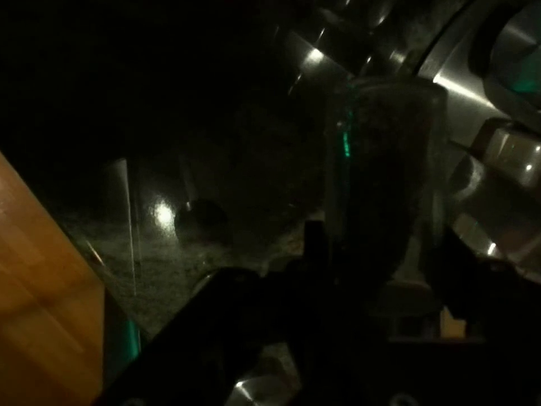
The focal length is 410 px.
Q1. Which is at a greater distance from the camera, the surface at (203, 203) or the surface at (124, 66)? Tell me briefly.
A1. That's the surface at (203, 203).

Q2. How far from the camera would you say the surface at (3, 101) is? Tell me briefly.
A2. That's 7.8 in.

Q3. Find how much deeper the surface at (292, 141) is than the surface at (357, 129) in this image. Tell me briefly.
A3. I'd say 4.6 in.

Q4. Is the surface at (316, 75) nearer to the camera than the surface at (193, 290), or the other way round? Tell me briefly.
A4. The surface at (316, 75) is closest.

